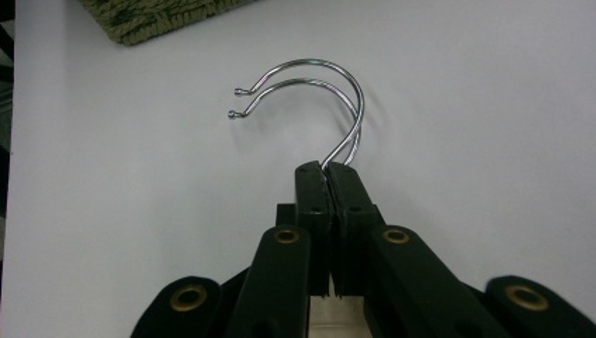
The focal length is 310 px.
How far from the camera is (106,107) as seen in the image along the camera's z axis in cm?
15.3

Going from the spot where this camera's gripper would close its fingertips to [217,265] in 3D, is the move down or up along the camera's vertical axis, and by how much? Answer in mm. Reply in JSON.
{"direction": "down", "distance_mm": 30}

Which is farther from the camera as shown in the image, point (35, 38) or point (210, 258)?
point (35, 38)

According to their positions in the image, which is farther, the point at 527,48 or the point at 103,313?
the point at 527,48

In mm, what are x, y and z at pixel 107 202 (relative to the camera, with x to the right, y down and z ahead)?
(-82, 14, 132)

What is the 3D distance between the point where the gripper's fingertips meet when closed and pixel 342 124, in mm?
34

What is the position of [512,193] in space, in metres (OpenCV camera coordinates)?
(0.079, 0.009, 0.112)

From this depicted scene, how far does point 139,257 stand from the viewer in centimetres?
12.0

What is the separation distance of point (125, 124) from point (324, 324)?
0.13 meters

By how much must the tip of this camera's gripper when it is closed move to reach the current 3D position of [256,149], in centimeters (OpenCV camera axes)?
(-2.7, -1.5, 2.1)

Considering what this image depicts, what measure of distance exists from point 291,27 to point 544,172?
0.13 meters

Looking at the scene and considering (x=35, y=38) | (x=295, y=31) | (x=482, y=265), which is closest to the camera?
(x=482, y=265)

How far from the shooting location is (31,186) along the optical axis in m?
0.14

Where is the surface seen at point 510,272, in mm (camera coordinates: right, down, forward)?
(72, 35, 102)

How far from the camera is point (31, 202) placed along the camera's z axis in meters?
0.14

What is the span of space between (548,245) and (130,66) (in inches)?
7.96

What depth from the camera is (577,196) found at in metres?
0.11

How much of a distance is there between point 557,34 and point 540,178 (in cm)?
7.4

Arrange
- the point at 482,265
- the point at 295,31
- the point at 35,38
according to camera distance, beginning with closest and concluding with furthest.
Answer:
the point at 482,265
the point at 295,31
the point at 35,38

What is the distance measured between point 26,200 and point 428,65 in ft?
0.63

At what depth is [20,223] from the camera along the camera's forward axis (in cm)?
13.3

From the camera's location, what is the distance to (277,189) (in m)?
0.12

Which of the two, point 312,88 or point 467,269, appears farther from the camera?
point 312,88

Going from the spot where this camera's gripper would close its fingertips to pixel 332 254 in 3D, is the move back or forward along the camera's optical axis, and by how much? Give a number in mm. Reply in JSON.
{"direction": "back", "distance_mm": 33}

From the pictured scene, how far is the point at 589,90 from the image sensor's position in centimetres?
12.4

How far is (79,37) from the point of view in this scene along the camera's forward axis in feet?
0.58
